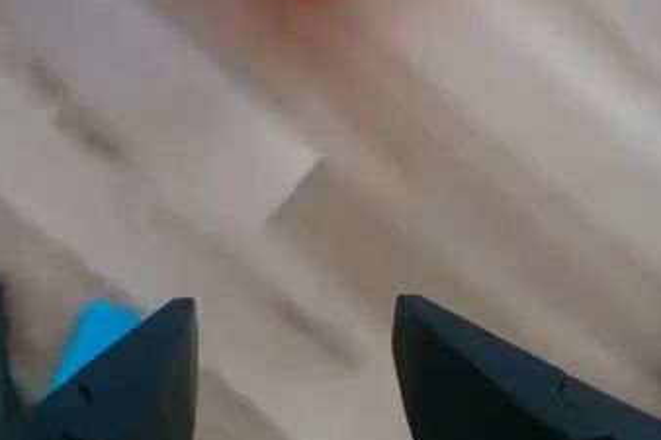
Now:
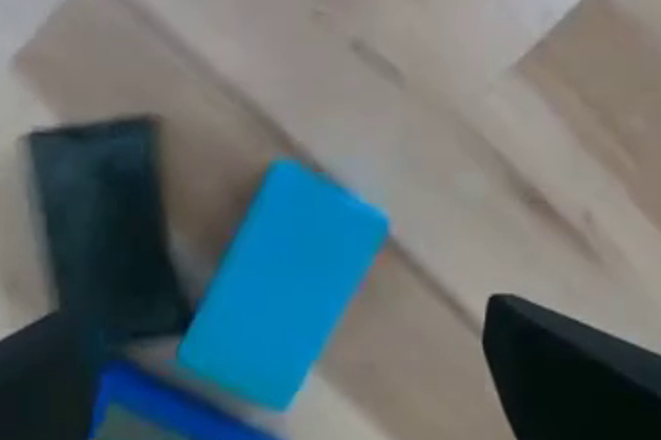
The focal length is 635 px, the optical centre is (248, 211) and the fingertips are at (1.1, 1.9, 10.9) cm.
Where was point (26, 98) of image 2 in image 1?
out of view
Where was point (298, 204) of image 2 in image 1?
[108, 332]
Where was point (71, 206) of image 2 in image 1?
out of view
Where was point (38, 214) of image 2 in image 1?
out of view
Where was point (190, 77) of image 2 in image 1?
[30, 243]
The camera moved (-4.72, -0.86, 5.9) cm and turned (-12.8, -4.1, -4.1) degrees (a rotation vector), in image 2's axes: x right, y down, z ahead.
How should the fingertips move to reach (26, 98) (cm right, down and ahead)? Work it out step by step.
Same point in image 1: out of view, so can't triangulate
Estimated depth ≈ 18.3 cm
Right of the camera = (x − centre x) × depth ÷ focal length = (26 − 248) × 18.3 ÷ 635 = -6.4 cm
Down from the camera = (y − centre y) × depth ÷ focal length = (98 − 211) × 18.3 ÷ 635 = -3.3 cm
From the fingertips = (right, down, depth) − fingertips = (-6.4, -3.3, 18.3) − (1.1, 1.9, 10.9) = (-7.5, -5.2, 7.4) cm
Between the fingers? no
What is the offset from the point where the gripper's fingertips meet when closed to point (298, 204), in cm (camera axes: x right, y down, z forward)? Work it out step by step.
Same point in image 1: (108, 332)
Lens distortion: small
Corrected for the turn = (108, 332) rotated by (12.8, 4.1, 4.1) degrees = (154, 180)
Shift in x = 154 − 298 = -144 px
Pixels from centre = 154 − 248 = -94 px
Depth = (focal length × move right − pixels from centre × move ahead) ÷ shift = (635 × (-4.72) − (-94) × 5.9) ÷ (-144) = (-2997.2 − (-554.6)) ÷ (-144) = -2442.6 ÷ (-144) = 17.0 cm
Right of the camera = (x − centre x) × depth ÷ focal length = (298 − 248) × 17.0 ÷ 635 = 1.3 cm
Down from the camera = (y − centre y) × depth ÷ focal length = (204 − 211) × 17.0 ÷ 635 = -0.2 cm
From the fingertips = (right, down, depth) − fingertips = (1.3, -0.2, 17.0) − (1.1, 1.9, 10.9) = (0.2, -2.1, 6.1) cm
Between the fingers? no
